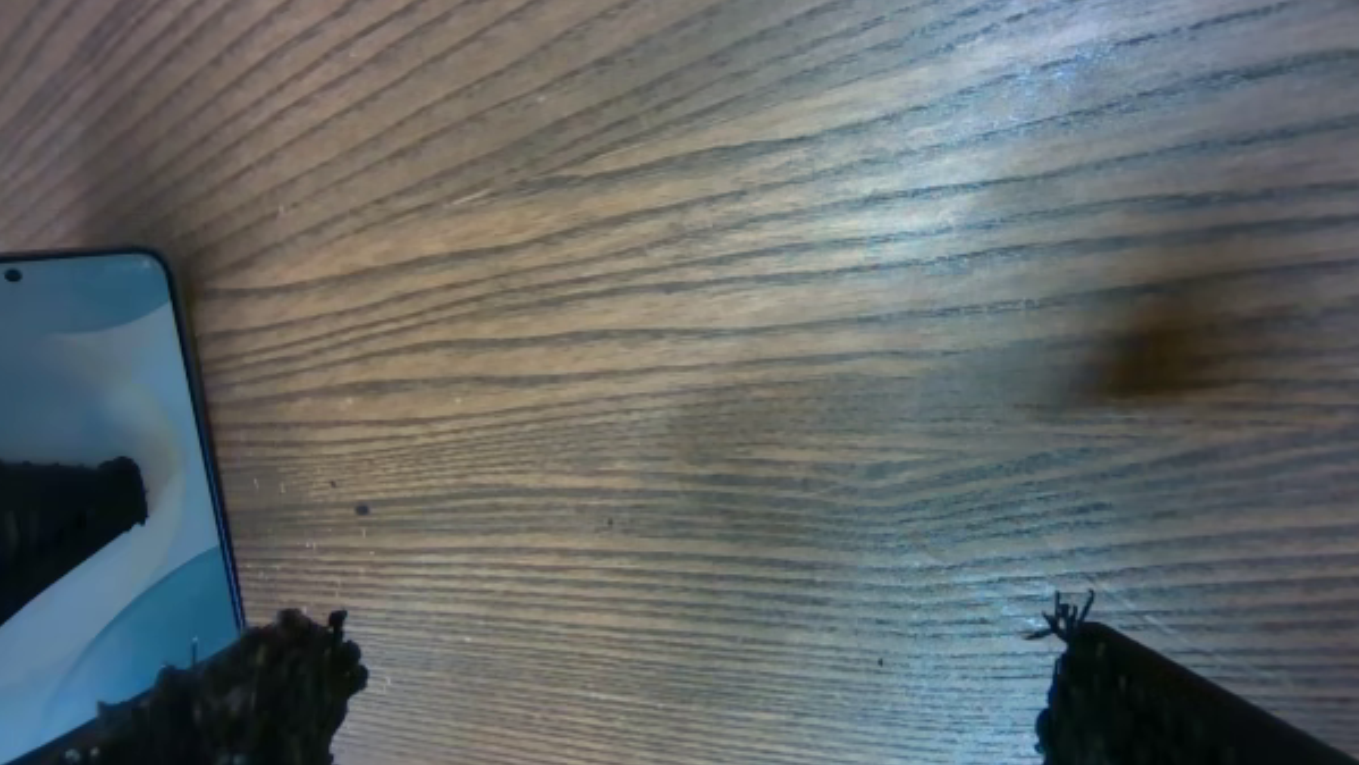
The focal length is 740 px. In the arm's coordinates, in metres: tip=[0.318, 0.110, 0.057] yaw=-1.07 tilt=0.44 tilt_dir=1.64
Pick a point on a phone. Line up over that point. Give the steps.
Phone: at (114, 604)
Going straight down, the gripper lands at: (831, 485)
Gap right in the picture ≈ -0.212 m
Gap up in the picture ≈ -0.063 m
Picture right, in the arm's axes = (cos(yaw), sin(yaw)) = (cos(-1.07), sin(-1.07)) = (0.480, -0.877)
Picture up, in the arm's axes = (-sin(yaw), cos(yaw)) = (0.877, 0.480)
Move = gap right × picture right + gap up × picture up = -0.212 × (0.480, -0.877) + (-0.063) × (0.877, 0.480) = (-0.157, 0.156) m
Goal = tip + move = (0.318, 0.110) + (-0.157, 0.156) = (0.161, 0.266) m
Length of the move = √((-0.157)² + 0.156²) = 0.221 m
Lined up before moving (within 0.02 m)? 0.221 ≥ 0.02, so no
